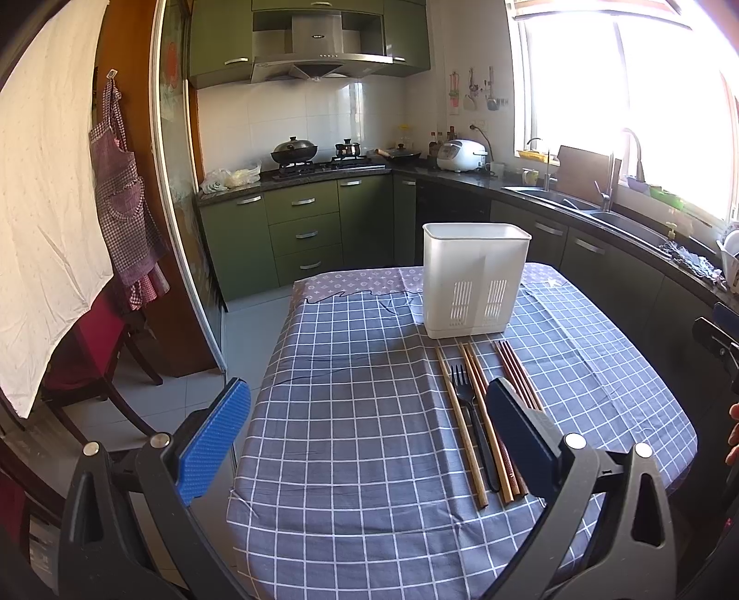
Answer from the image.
Report the depth difference of point (x=539, y=92) with respect to the black plastic fork at (x=482, y=446).
a: 45 cm
b: 90 cm
b
How far away does point (x=506, y=93) sit from the point where this was shot?
a: 37 cm
b: 69 cm
c: 20 cm
d: 127 cm
d
Depth of the white slotted utensil holder at (x=474, y=279) from the viewer?
a: 53 cm
b: 118 cm
c: 79 cm
d: 36 cm
d
Compute the depth of the checked tablecloth at (x=360, y=415) in camera coordinates.
a: 31 cm
b: 56 cm
c: 17 cm
d: 102 cm
a
Is the camera more than 12 cm away from point (x=478, y=473)?
a: No
b: Yes
b
How much is the distance from the checked tablecloth at (x=360, y=415) to point (x=478, y=473)?
a: 8 cm
b: 15 cm
b
Identify whichever of point (x=284, y=225) and point (x=219, y=201) lies farther from the camera.
a: point (x=219, y=201)
b: point (x=284, y=225)
b
